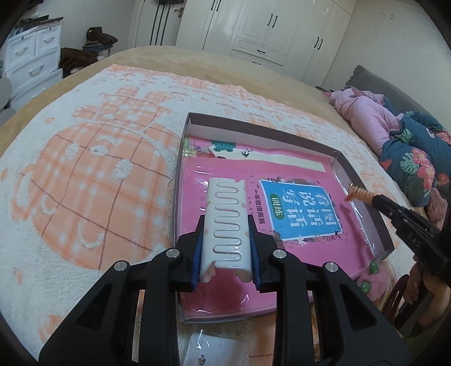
The distance from the pink book at (304, 214) to the white comb-like hair clip at (225, 222) is 14 cm.
The distance between the lens and the white comb-like hair clip is 10 cm.
